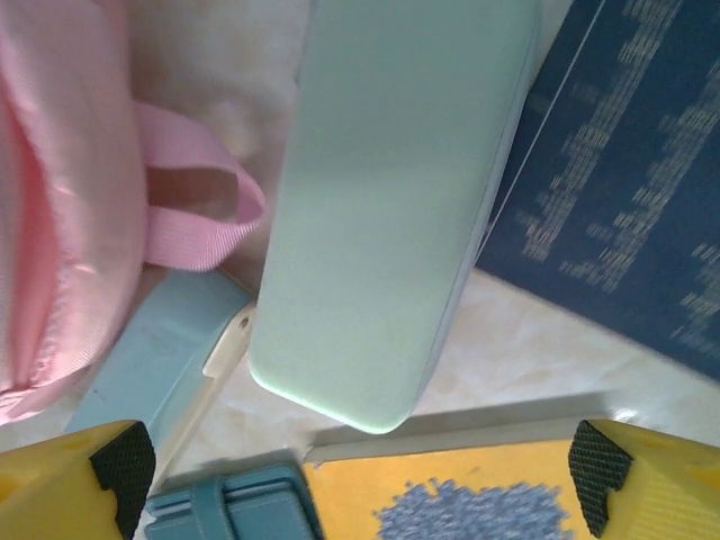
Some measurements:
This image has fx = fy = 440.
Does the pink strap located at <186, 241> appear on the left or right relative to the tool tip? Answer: left
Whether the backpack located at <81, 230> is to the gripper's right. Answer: nope
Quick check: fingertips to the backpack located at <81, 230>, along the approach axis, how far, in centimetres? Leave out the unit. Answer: 7.0
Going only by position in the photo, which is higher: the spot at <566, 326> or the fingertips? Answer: the spot at <566, 326>
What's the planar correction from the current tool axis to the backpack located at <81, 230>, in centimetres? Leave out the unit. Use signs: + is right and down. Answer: -9.3, -2.2
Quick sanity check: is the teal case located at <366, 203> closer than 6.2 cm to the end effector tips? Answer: nope
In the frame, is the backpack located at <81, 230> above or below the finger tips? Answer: above
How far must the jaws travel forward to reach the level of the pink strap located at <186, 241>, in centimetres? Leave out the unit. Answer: 10.2
